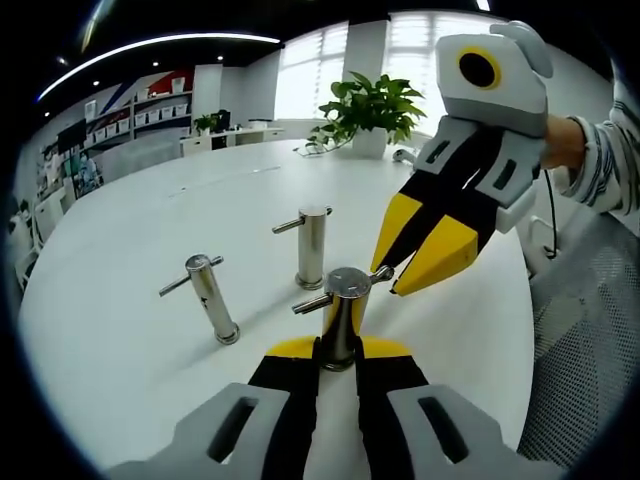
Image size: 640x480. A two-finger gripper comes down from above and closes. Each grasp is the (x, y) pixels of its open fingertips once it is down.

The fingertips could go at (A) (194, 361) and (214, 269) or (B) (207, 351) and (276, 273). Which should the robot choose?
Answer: A

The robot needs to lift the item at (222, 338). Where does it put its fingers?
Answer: [[190, 356], [220, 270]]

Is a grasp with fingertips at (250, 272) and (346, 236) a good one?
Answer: Yes

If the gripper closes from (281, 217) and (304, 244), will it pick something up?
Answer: No

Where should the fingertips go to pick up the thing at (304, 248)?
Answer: [[296, 234], [325, 263]]

